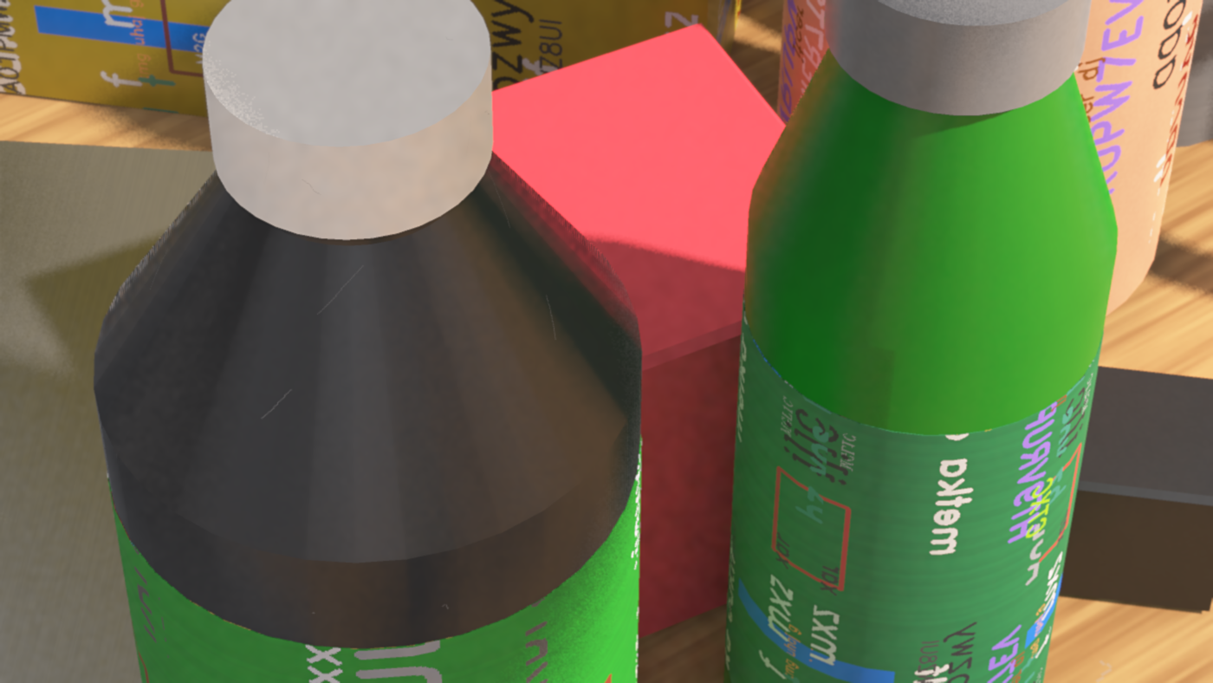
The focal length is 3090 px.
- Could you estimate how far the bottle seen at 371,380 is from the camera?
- 0.328 m
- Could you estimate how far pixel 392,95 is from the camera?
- 0.317 m
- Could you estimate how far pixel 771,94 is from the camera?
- 0.543 m
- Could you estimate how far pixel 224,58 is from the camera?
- 0.321 m
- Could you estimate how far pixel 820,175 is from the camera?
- 0.360 m
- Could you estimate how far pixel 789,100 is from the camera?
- 0.485 m
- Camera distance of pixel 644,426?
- 0.423 m
